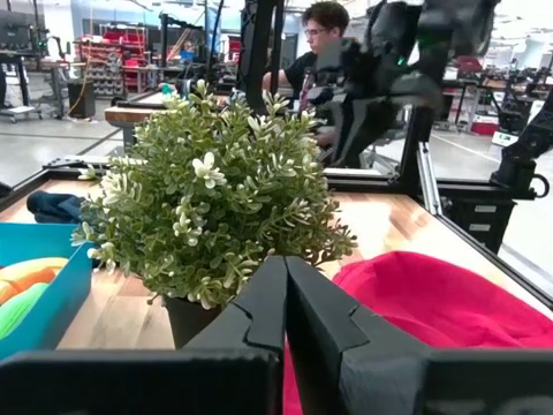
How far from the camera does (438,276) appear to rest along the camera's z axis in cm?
42.5

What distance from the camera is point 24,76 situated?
4579mm

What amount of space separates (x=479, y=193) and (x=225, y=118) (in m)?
0.724

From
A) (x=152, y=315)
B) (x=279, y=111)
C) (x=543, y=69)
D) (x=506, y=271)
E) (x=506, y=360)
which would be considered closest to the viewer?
(x=506, y=360)

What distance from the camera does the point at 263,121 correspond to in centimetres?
24.4

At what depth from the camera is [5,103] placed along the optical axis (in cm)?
469.5

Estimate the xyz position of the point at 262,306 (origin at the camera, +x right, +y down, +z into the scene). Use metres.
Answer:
(-0.003, 0.019, 0.072)

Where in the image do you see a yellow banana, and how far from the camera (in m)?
(21, 272), 0.348 m

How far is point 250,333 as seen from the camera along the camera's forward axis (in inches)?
2.43

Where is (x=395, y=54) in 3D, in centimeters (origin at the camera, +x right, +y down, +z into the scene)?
(14.3, -18.4, 45.8)

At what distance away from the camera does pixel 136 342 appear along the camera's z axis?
12.86 inches

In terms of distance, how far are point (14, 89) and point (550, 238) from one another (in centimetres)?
608.8

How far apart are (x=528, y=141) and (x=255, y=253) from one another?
77.0 centimetres

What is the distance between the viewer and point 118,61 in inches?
175.08

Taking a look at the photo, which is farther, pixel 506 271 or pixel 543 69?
pixel 543 69

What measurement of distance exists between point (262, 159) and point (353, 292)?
0.675 feet

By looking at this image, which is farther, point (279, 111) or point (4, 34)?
point (4, 34)

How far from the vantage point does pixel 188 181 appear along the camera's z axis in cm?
21.6
